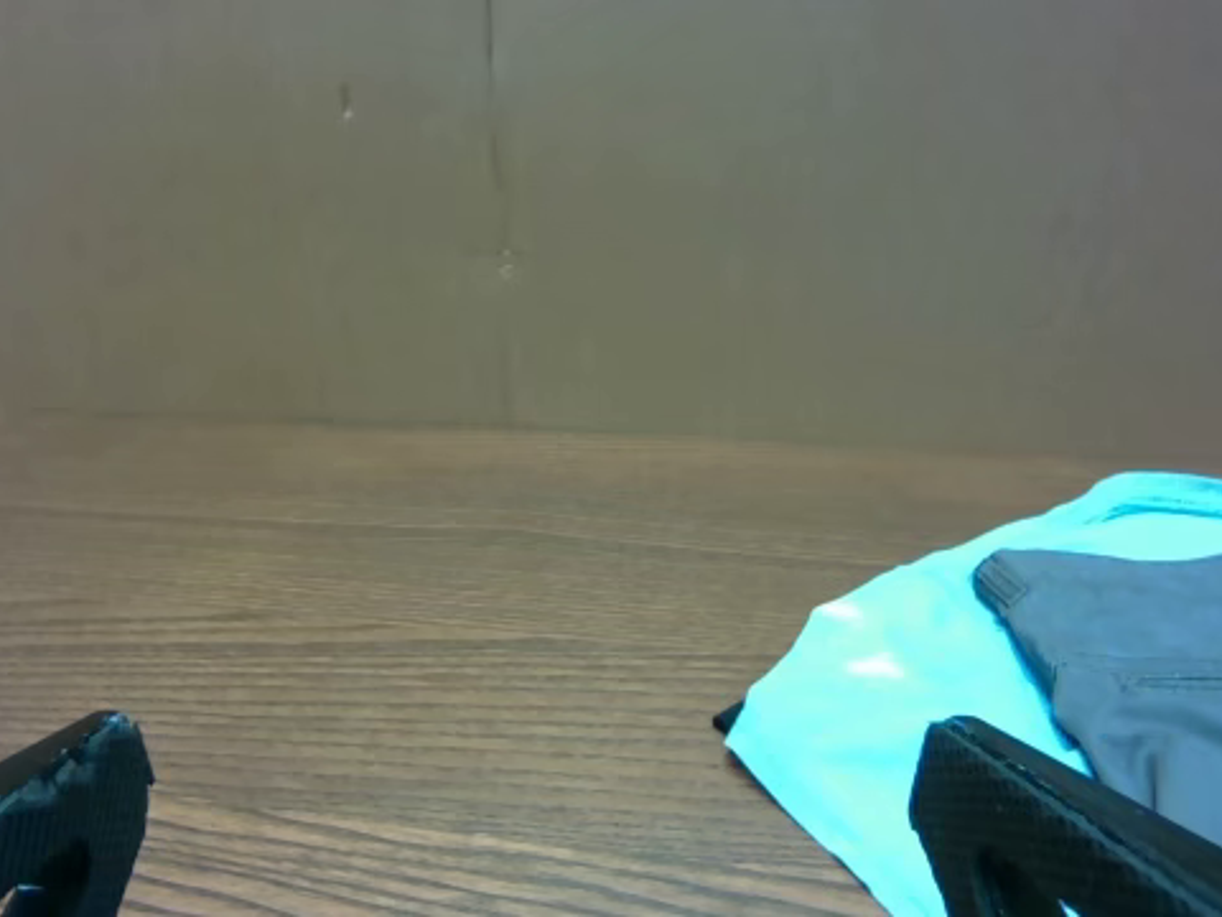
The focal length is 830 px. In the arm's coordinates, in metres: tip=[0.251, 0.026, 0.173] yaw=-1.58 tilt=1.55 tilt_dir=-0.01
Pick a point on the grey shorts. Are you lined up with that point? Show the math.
Grey shorts: pixel (1213, 648)
Where the gripper would land, going straight down: below the image
Gap right in the image ≈ 0.289 m
Gap up in the image ≈ 0.210 m
Image right, in the arm's axes = (cos(yaw), sin(yaw)) = (cos(-1.58), sin(-1.58)) = (-0.009, -1.000)
Image up, in the arm's axes = (-sin(yaw), cos(yaw)) = (1.000, -0.009)
Move = gap right * image right + gap up * image up = 0.289 * (-0.009, -1.000) + 0.210 * (1.000, -0.009) = (0.207, -0.291) m
New position = tip + move = (0.251, 0.026) + (0.207, -0.291) = (0.458, -0.265) m
Distance to move = sqrt(0.207^2 + (-0.291)^2) = 0.357 m
Lined up (within 0.02 m)? 0.357 >= 0.02, so no
